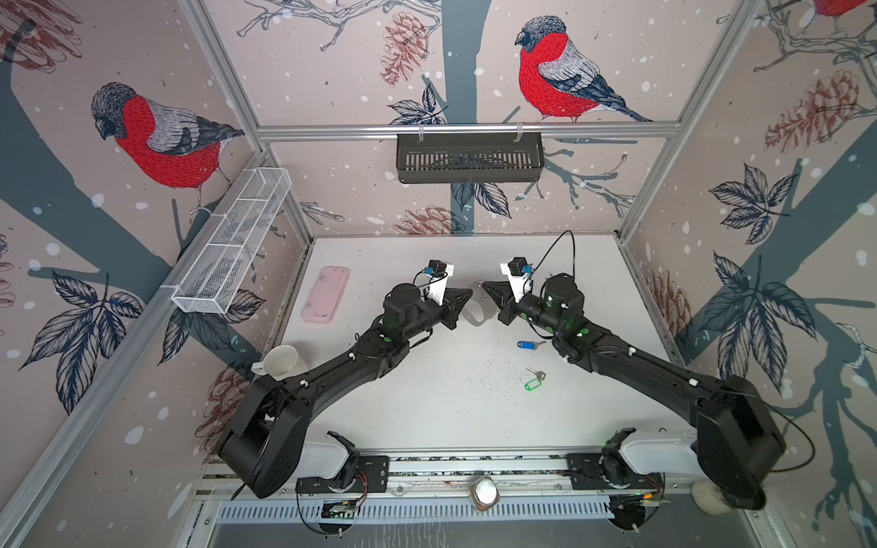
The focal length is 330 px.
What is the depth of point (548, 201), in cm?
118.9
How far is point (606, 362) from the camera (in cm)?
56.6
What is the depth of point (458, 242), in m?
1.287
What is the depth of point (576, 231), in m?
1.290
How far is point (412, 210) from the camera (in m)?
1.222
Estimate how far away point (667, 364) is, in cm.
51.1
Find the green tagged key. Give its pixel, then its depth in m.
(533, 384), 0.883 m
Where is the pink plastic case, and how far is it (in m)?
(321, 306), 1.030 m
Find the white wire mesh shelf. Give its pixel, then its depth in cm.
(247, 214), 87.9 cm
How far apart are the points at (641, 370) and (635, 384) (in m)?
0.154
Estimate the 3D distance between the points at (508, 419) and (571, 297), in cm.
40.9
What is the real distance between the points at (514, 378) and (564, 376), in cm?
13.4
